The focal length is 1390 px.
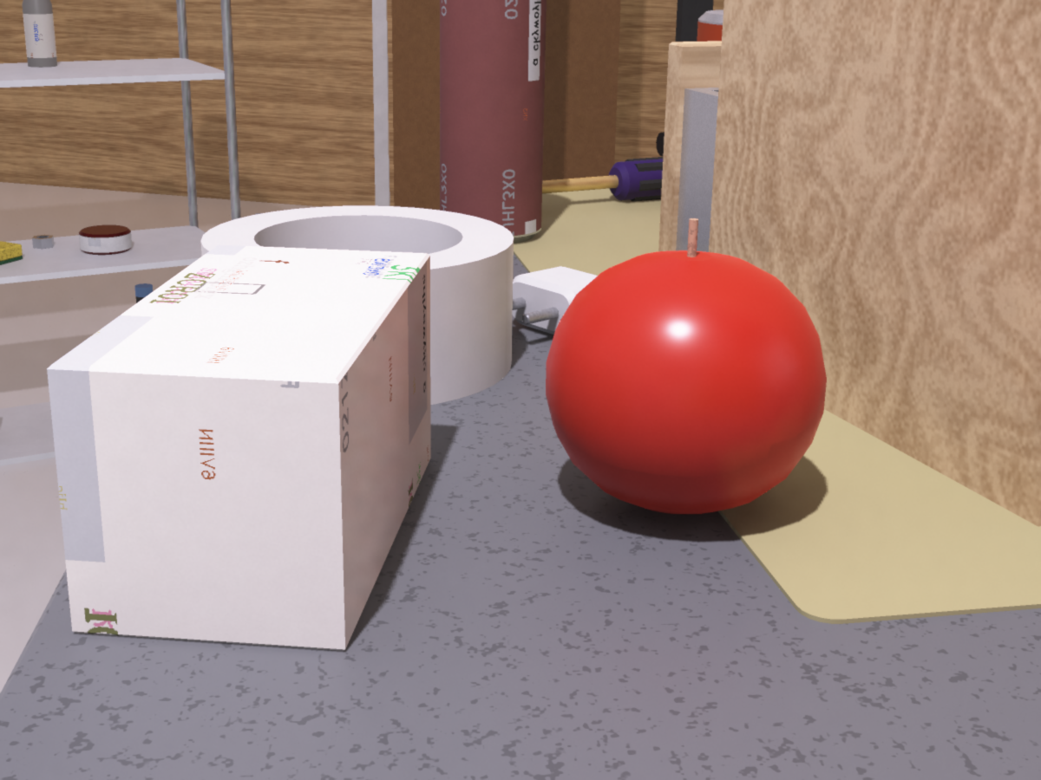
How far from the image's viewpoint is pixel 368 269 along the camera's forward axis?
0.390m

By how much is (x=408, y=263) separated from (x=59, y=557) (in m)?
1.690

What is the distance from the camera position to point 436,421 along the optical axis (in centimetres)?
46.4

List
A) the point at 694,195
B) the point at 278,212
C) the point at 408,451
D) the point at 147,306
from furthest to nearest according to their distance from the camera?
the point at 694,195
the point at 278,212
the point at 408,451
the point at 147,306

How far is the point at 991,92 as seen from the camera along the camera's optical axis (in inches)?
15.24

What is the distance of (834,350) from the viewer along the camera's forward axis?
470mm

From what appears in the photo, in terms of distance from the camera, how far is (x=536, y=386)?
50.1 cm

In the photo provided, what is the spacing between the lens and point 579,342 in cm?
36.9

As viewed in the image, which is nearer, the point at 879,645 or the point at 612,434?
the point at 879,645

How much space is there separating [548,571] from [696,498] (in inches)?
1.73

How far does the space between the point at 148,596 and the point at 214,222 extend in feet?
12.715

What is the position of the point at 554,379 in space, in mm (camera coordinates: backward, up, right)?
(-379, 3, 9)

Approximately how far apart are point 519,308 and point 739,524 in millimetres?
199

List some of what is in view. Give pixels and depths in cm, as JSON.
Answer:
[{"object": "screwdriver", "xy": [620, 180], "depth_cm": 81.4}]

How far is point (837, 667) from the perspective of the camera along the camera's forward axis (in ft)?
1.035

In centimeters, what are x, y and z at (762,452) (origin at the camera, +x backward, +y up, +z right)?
(-36.2, -1.6, 6.3)

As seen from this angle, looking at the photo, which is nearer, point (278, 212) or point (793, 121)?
point (793, 121)

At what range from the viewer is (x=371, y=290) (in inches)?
14.47
